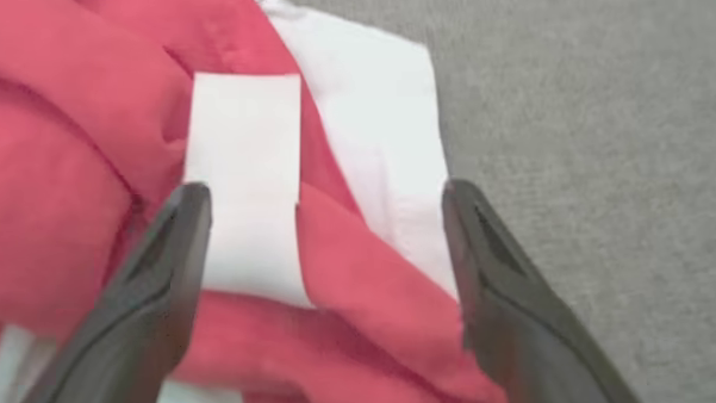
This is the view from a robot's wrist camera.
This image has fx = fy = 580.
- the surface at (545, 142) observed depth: 157 mm
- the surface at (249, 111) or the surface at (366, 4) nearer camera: the surface at (249, 111)
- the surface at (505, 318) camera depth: 82 mm
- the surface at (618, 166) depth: 154 mm
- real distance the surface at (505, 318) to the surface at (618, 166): 90 mm
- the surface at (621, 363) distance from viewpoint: 127 mm
